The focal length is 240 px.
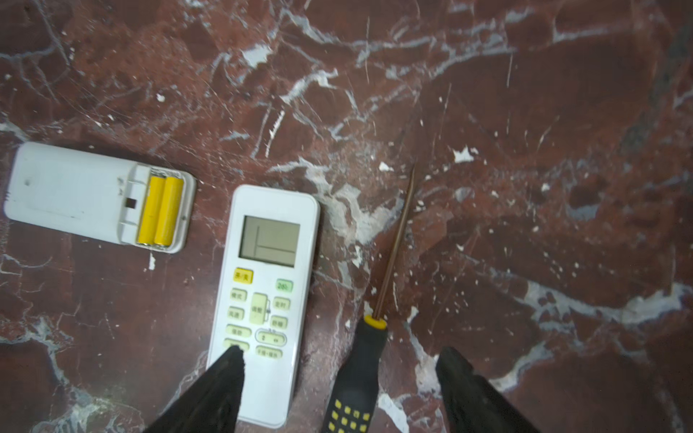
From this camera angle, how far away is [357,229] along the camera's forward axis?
0.16m

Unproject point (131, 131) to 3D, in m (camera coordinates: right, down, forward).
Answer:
(-0.154, -0.061, 0.183)

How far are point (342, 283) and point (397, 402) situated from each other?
0.252 ft

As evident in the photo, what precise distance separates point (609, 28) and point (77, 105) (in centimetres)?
37.2

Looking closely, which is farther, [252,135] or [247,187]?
[252,135]

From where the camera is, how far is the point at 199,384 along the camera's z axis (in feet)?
0.24

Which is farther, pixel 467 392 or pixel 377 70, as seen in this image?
pixel 377 70

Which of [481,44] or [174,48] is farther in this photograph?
[174,48]

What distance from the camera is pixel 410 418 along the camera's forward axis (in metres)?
0.15

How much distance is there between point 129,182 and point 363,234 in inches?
6.22

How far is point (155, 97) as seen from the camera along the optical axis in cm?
18.2

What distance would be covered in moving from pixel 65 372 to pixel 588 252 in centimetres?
36.1

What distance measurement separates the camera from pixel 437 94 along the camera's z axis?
6.30 inches

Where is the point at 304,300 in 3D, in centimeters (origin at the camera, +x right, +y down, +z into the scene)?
(-2.0, 4.6, 14.6)

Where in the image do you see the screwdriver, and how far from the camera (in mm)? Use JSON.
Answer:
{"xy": [356, 377], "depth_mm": 138}

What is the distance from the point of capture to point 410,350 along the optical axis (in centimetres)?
15.4

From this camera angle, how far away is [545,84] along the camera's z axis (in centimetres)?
15.3

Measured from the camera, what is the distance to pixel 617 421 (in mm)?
139
